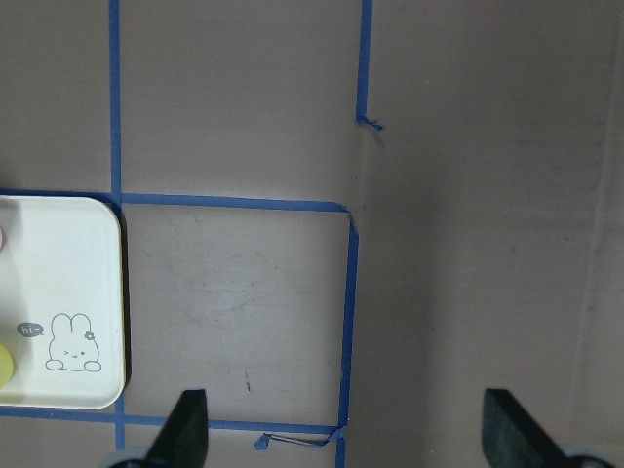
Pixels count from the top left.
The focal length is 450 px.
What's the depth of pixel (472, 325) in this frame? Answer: 466 millimeters
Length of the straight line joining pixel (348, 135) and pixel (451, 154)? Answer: 103 millimeters
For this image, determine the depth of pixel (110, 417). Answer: 488 millimeters
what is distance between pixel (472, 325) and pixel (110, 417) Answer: 398 millimeters
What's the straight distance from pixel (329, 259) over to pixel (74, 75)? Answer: 308 millimeters
